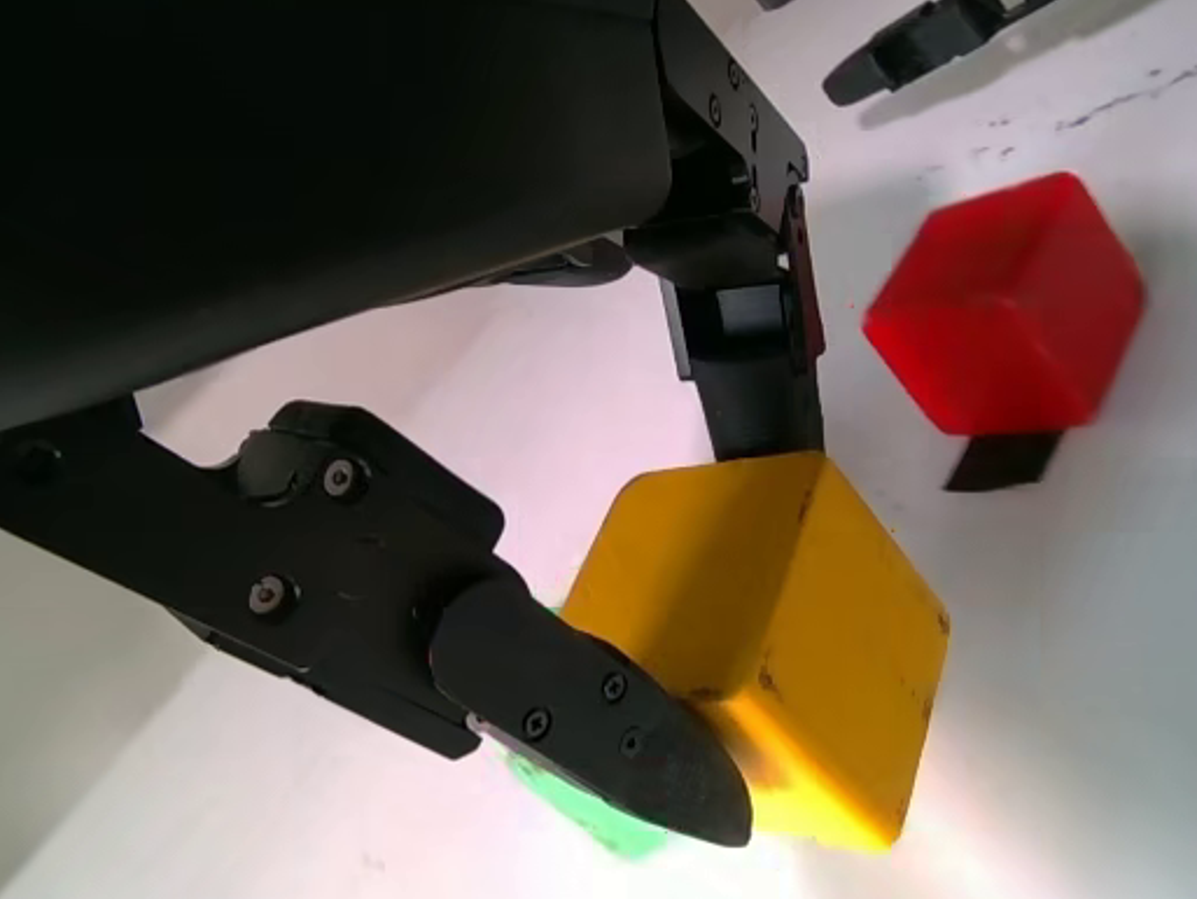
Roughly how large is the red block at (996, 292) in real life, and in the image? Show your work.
Real span ≈ 6.7 cm
Edges: (942, 211), (1083, 423)
Span in pixels = sqrt((1083 - 942)^2 + (423 - 211)^2) = 255 px
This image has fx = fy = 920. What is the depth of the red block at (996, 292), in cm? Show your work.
Distance = focal length * real span / span in pixels = 920 * 6.7 / 255 = 24.2 cm
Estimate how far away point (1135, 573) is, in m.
0.202
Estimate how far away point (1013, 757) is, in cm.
19.4
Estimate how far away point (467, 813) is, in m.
0.297
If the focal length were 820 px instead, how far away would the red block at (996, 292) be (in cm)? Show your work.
Distance = focal length * real span / span in pixels = 820 * 6.7 / 255 = 21.5 cm
